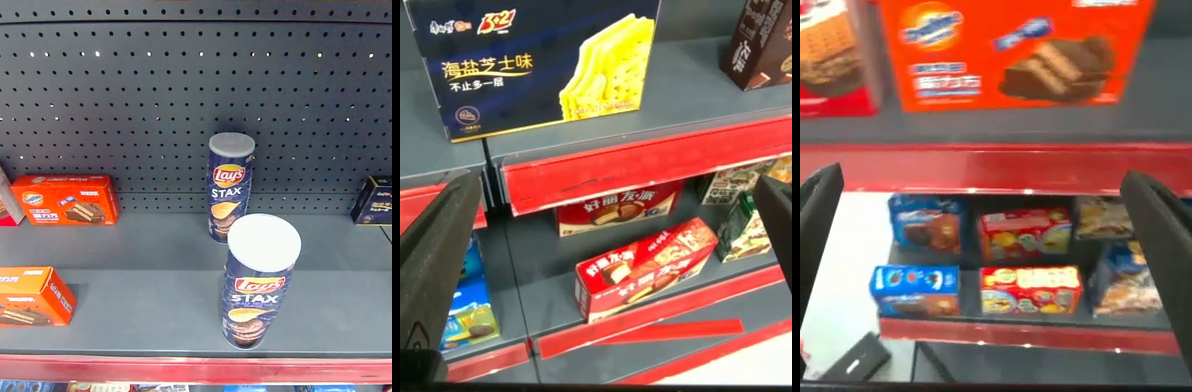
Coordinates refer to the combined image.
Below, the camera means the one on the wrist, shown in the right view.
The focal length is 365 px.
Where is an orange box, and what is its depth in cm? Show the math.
Position in the image: (1013, 53)
Edge pixels: (890, 55), (1135, 55)
Size in pixels = 1135 - 890 = 245 px
Physical size: about 16.7 cm
Depth = focal length * physical size / size in pixels = 365 * 16.7 / 245 = 24.9 cm
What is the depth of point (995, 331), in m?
0.581
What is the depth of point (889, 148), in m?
0.274
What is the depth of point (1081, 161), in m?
0.259
